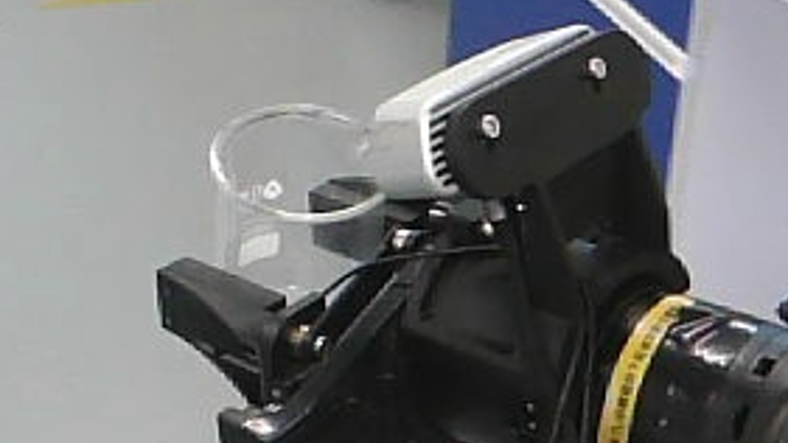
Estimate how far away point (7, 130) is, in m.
2.587
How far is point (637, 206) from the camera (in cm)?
36.1
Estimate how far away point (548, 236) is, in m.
0.332
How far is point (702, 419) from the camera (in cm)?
31.5
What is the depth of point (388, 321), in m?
0.365
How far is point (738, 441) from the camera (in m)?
0.307
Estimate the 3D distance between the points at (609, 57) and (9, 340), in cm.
183.8
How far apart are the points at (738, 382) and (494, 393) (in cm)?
6.3
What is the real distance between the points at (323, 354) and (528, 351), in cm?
5.7
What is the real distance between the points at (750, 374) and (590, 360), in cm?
3.8
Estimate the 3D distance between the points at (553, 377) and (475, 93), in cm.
7.1
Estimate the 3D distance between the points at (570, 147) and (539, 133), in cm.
1.2
